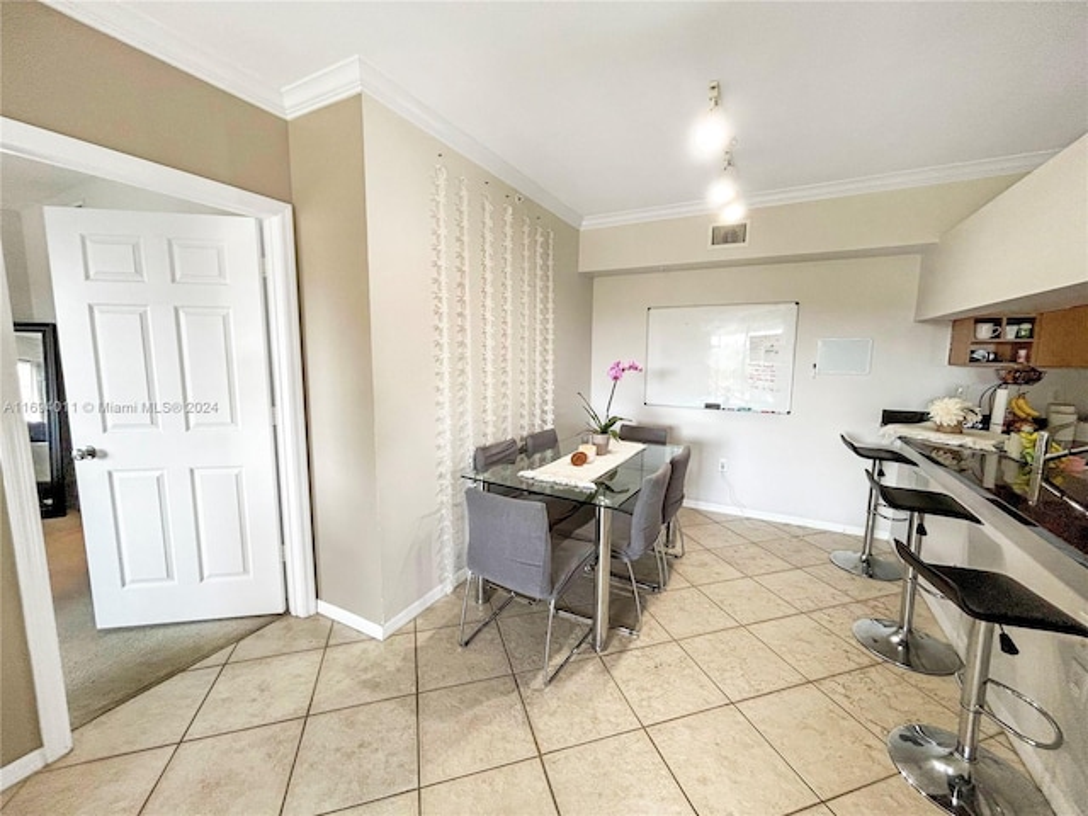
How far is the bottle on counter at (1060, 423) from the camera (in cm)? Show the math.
Endpoints: (1063, 403), (1063, 448)
True size ≈ 26.7 cm
Size in pixels = 448 − 403 = 45 px
Focal length ≈ 430 px
Distance from the camera = focal length × true size ÷ size in pixels = 430 × 26.7 ÷ 45 = 255.1 cm
